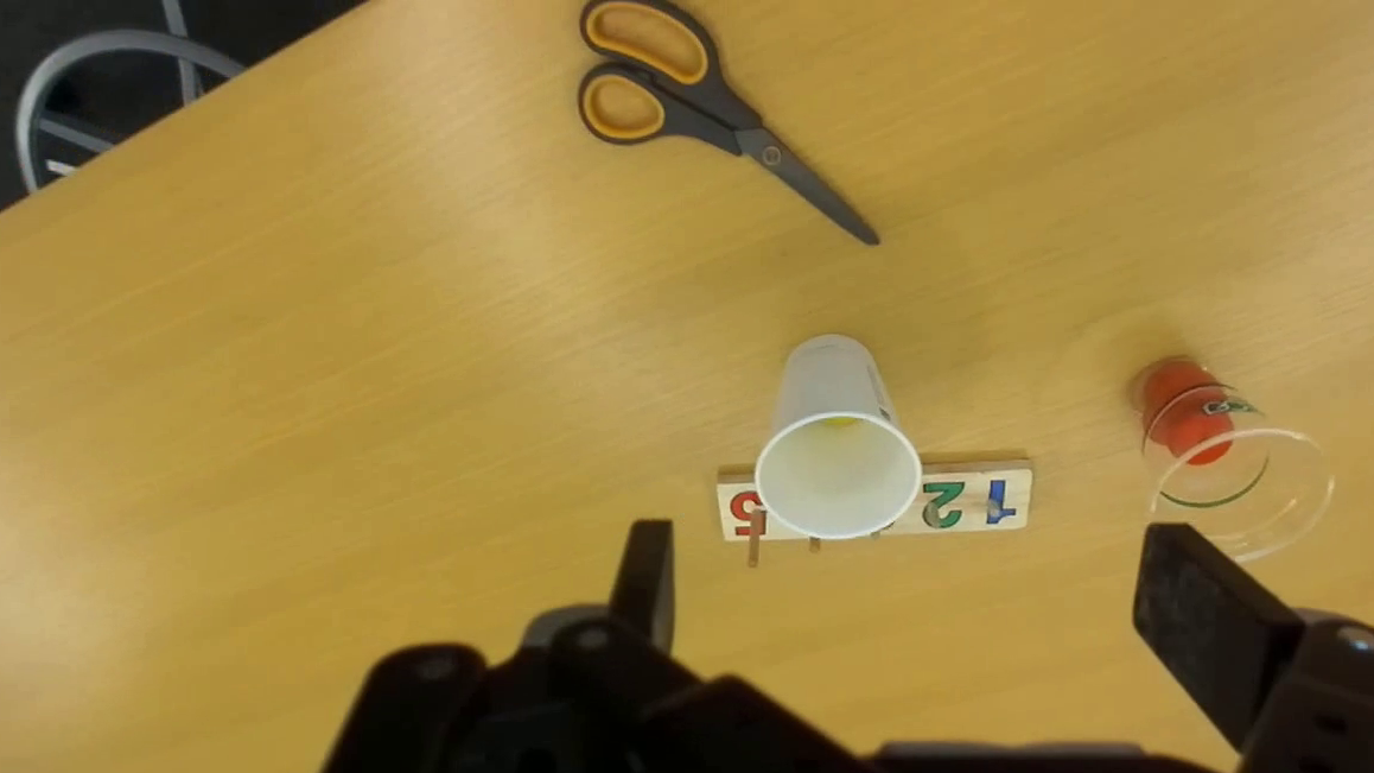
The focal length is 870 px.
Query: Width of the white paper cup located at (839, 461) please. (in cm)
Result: roughly 8.2 cm
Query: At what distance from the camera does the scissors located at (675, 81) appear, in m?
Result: roughly 0.453 m
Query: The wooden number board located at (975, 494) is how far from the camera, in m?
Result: roughly 0.600 m
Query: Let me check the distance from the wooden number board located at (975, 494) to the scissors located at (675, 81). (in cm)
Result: roughly 33.2 cm
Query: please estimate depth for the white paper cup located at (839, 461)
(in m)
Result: roughly 0.534 m
